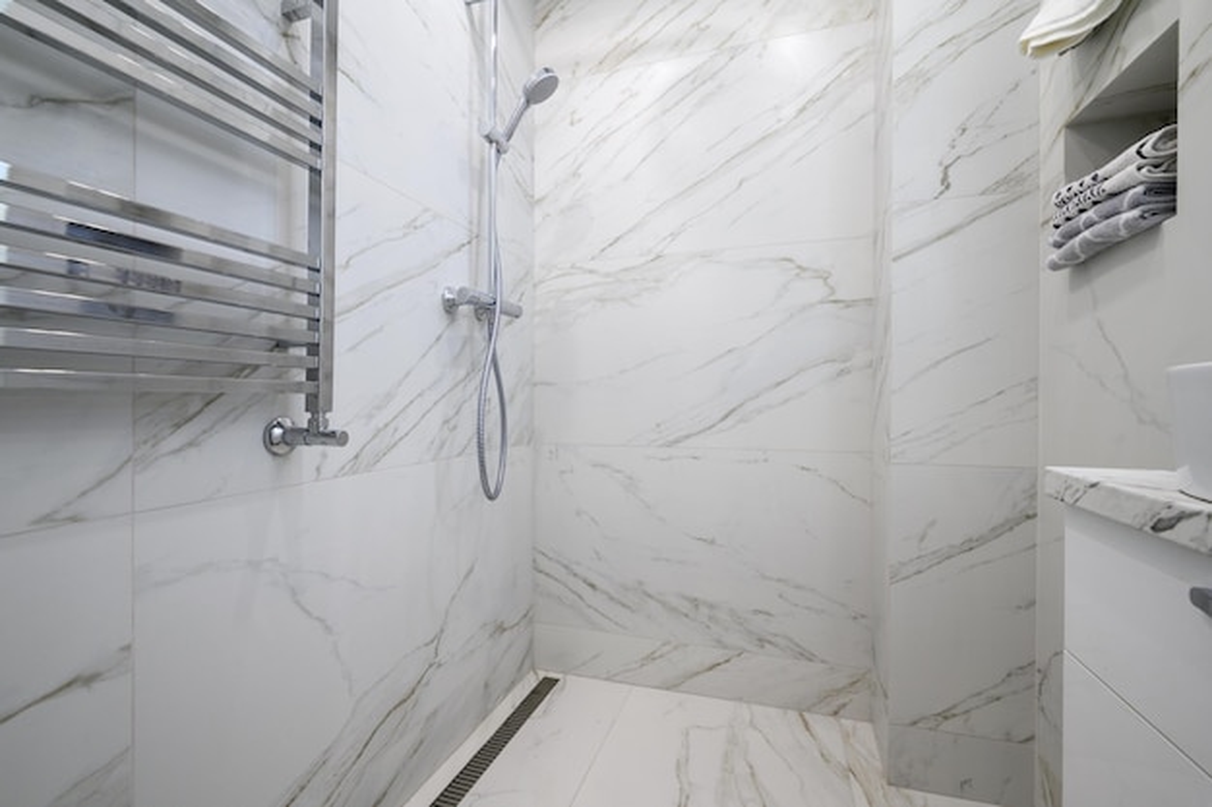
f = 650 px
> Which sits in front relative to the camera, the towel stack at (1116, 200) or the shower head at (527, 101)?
towel stack
